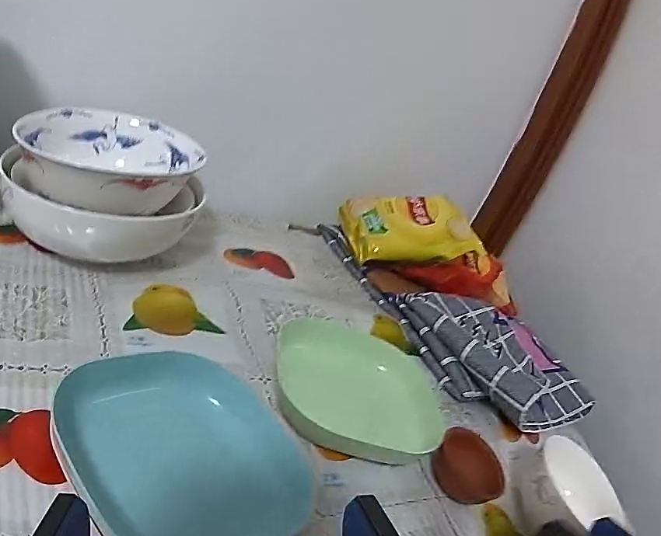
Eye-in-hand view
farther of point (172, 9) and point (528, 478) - Point (172, 9)
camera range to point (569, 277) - 76.0 centimeters
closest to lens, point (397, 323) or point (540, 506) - Point (540, 506)
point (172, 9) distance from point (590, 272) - 70.7 centimeters
